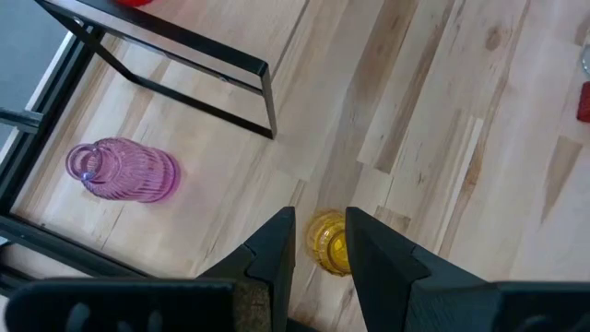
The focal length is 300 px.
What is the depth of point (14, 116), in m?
0.339
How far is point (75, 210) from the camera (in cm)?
35.7
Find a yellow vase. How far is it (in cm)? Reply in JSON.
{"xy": [324, 233], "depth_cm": 27.0}
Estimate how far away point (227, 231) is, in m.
0.357
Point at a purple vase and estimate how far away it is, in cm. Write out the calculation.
Location: (125, 171)
Edge pixels: (120, 199), (125, 138)
Size in the image = √((125 - 120)² + (199 - 138)²) = 61 px
Actual size ≈ 5.7 cm
Depth = focal length × actual size / size in the image = 300 × 5.7 / 61 = 28.0 cm
